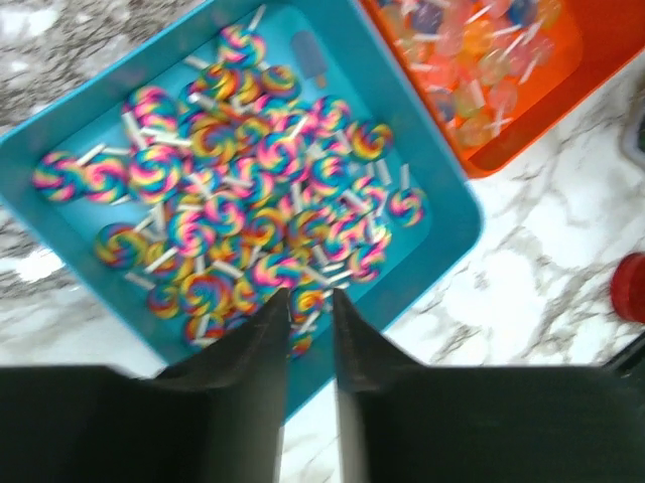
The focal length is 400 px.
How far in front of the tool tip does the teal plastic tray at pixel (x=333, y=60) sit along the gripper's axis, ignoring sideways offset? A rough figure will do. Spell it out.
one hundred sixty-five millimetres
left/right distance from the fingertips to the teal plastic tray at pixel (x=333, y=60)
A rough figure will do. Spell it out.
right eleven millimetres
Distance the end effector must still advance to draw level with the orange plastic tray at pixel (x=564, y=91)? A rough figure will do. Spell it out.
one hundred eighty-one millimetres
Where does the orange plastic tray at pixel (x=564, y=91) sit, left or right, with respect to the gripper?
right
